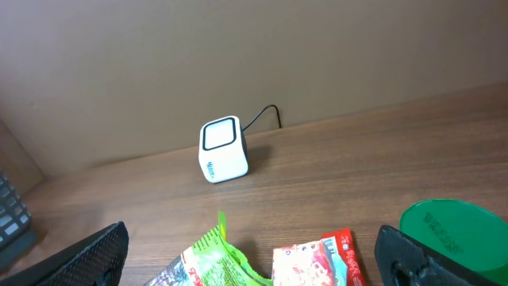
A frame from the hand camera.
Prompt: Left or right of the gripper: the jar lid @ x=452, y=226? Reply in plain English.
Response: To grasp the jar lid @ x=452, y=226, the jaws have to slide right.

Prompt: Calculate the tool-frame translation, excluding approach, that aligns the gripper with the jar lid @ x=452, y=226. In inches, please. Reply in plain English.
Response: In the end effector's frame, pointing the fingers straight at the jar lid @ x=452, y=226 calls for a shift of 5.5 inches right and 2.2 inches down.

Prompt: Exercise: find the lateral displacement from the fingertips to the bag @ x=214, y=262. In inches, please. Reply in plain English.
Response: I need to move sideways to line up with the bag @ x=214, y=262, and the move is 1.6 inches left.

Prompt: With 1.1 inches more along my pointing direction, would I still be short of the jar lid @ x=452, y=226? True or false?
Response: True

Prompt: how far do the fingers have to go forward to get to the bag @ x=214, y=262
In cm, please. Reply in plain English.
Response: Only counting the approach direction, the bag @ x=214, y=262 is forward of the fingertip plane by 12.1 centimeters.

